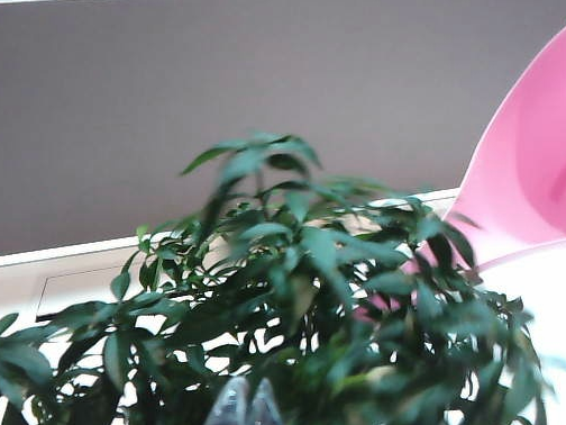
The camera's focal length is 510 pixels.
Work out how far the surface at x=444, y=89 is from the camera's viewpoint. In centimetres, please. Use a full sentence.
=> Looking through the camera, the surface at x=444, y=89 is about 73.9 cm away.
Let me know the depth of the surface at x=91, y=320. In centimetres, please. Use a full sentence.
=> The surface at x=91, y=320 is at a depth of 21.1 cm.
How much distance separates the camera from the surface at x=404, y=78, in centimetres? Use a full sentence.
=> The surface at x=404, y=78 lies at roughly 71.5 cm from the camera.
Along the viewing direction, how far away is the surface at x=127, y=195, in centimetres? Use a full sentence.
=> In camera coordinates, the surface at x=127, y=195 has a depth of 71.4 cm.
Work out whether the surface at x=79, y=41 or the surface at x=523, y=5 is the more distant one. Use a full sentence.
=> In this photo, of the surface at x=79, y=41 and the surface at x=523, y=5, the more distant one is the surface at x=523, y=5.
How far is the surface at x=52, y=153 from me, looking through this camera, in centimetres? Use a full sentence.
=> The surface at x=52, y=153 sits 66.2 cm from the camera.
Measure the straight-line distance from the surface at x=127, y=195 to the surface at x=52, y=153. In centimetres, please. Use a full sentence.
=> As the crow flies, the surface at x=127, y=195 to the surface at x=52, y=153 is 10.8 cm.
